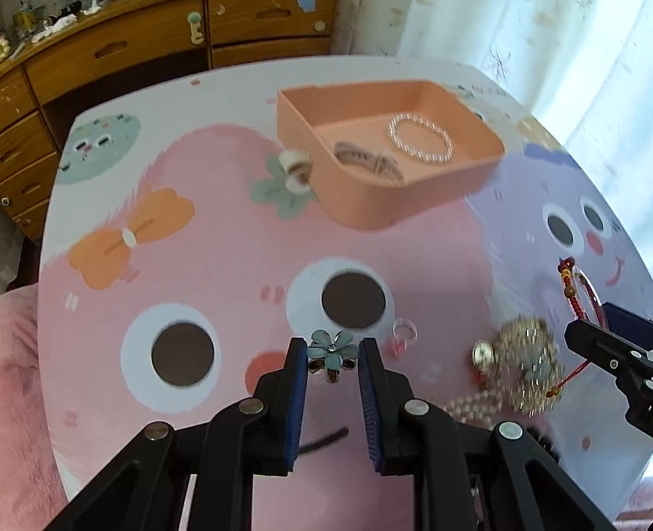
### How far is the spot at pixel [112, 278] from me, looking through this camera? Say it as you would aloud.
Seven inches.

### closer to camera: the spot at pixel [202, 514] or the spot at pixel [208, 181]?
The spot at pixel [202, 514].

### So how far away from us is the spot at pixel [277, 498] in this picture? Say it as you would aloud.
Five inches.

